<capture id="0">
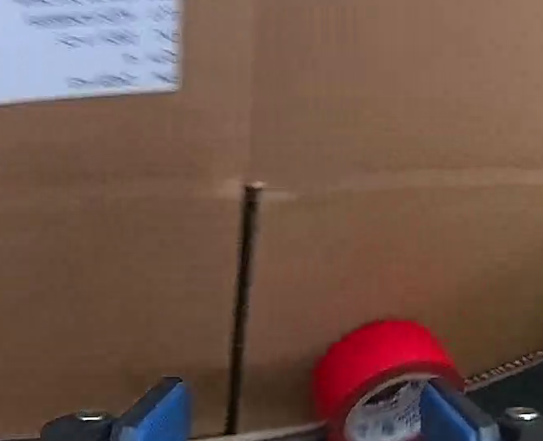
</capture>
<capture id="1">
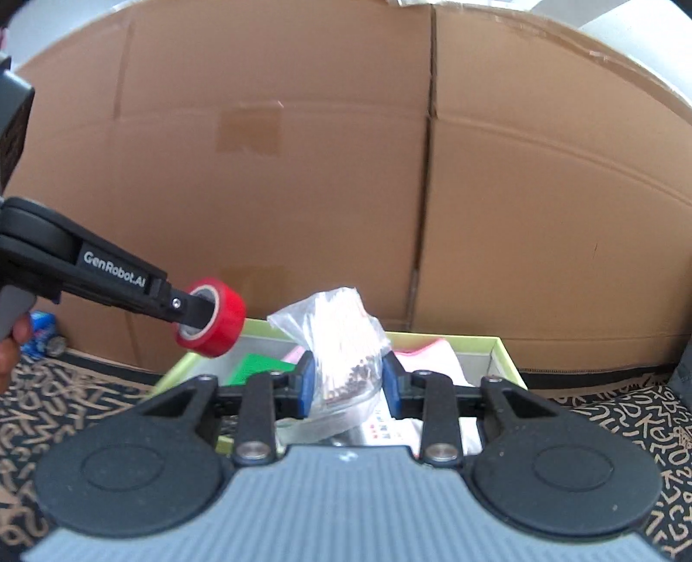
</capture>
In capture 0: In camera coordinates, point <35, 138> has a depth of 0.131m.
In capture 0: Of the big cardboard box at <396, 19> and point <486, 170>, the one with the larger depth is point <486, 170>.
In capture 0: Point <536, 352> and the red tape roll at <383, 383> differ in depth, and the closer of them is the red tape roll at <383, 383>.
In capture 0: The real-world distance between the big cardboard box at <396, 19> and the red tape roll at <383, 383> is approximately 0.103m.
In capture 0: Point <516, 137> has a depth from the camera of 0.171m.
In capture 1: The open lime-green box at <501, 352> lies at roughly 0.273m from the camera.
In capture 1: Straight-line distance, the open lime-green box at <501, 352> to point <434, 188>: 0.167m.
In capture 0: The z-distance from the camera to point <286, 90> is 0.143m.
